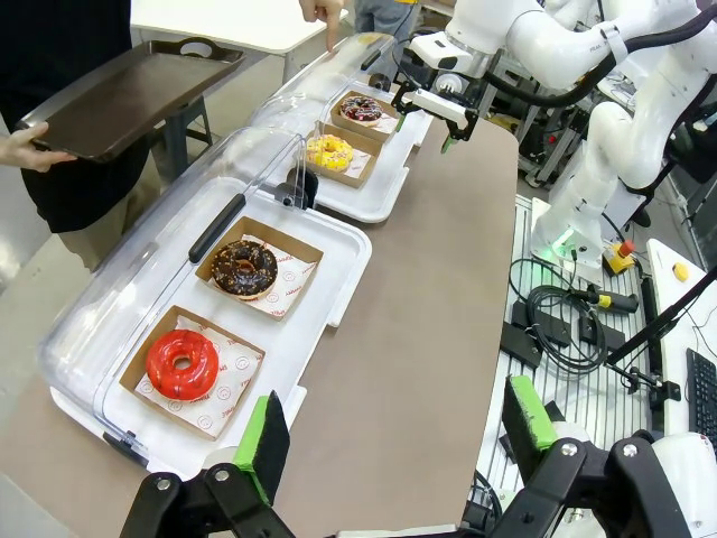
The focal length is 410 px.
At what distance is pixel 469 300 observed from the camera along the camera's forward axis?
647 mm

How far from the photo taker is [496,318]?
0.639 meters

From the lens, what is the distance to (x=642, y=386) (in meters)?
0.777

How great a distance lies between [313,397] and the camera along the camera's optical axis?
1.653ft

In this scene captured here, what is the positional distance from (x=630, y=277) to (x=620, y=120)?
1.599 ft

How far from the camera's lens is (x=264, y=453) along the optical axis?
0.362ft

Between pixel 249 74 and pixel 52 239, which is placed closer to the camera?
pixel 52 239

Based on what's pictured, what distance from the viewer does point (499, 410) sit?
2.301 feet

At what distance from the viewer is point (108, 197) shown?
67.0 centimetres

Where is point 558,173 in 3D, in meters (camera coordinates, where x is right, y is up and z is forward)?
(1.409, 0.705, 2.556)

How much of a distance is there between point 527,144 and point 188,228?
2746 mm

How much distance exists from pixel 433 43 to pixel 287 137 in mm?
269

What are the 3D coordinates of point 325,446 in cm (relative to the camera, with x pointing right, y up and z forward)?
(-3.9, -21.2, 46.9)

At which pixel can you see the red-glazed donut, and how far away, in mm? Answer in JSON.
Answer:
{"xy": [182, 363], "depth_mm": 466}

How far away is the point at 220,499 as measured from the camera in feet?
0.278

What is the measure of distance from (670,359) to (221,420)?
97.4 cm

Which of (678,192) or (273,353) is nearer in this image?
(273,353)

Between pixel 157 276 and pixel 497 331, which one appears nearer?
pixel 157 276
